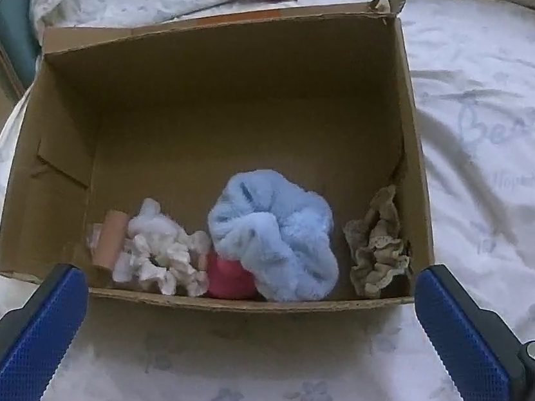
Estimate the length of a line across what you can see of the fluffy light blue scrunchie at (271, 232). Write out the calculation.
Actual size ~ 8.1 cm
Edges: (212, 243), (333, 230)
Size in pixels = sqrt((333 - 212)**2 + (243 - 230)**2) = 122 px
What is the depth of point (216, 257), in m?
0.273
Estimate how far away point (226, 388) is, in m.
0.242
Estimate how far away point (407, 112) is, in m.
0.230
